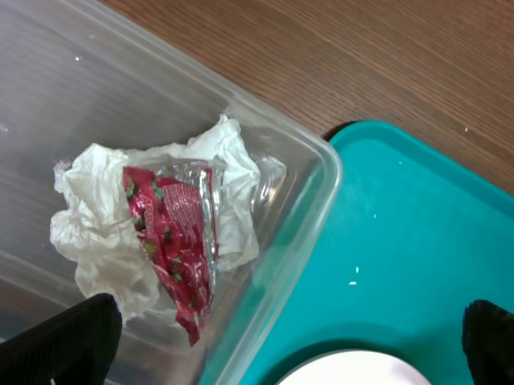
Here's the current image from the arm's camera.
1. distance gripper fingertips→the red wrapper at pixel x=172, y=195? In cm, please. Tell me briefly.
Looks like 16.4 centimeters.
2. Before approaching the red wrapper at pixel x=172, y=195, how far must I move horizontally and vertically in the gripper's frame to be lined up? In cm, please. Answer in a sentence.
The gripper should go 7.9 centimeters left and 3.8 centimeters down.
